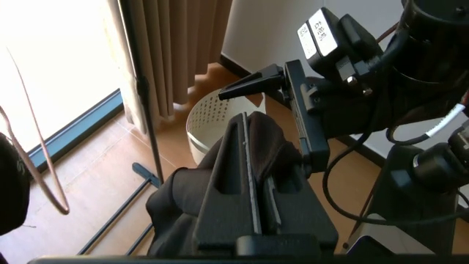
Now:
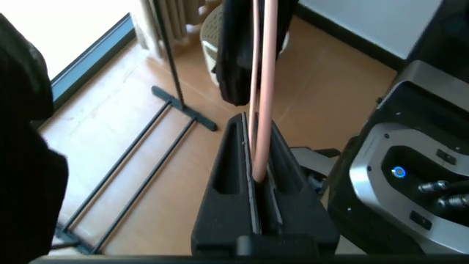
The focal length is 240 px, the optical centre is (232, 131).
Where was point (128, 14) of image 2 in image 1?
[118, 89]
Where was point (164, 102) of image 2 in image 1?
[144, 180]
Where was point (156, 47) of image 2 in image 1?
[142, 124]
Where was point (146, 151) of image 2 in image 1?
[118, 233]
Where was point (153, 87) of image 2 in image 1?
[134, 163]
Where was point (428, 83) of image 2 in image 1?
[384, 238]
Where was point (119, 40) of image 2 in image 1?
[106, 114]
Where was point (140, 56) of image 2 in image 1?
[124, 130]
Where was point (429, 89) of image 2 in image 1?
[385, 245]
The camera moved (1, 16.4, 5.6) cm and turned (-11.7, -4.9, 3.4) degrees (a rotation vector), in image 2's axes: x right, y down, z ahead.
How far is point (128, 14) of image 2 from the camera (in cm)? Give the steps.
Same point in image 1: (118, 89)
Lens distortion: small
With the camera's turn undone = (118, 89) rotated by (11.7, 4.9, -3.4) degrees = (133, 45)
Disparity in y = 45 - 14 = 31 px
Pixels from centre = 45 - 131 = -86 px
Depth = (focal length * move down - pixels from centre * move ahead) / disparity = (240 * 16.4 - (-86) * 5.6) / 31 = (3936 - (-481.6)) / 31 = 4417.6 / 31 = 142.5 cm
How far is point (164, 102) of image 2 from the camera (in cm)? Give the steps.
Same point in image 1: (144, 180)
Lens distortion: small
With the camera's turn undone = (144, 180) rotated by (11.7, 4.9, -3.4) degrees = (170, 134)
Disparity in y = 134 - 102 = 32 px
Pixels from centre = 134 - 131 = 3 px
Depth = (focal length * move down - pixels from centre * move ahead) / disparity = (240 * 16.4 - 3 * 5.6) / 32 = (3936 - 16.8) / 32 = 3919.2 / 32 = 122.5 cm
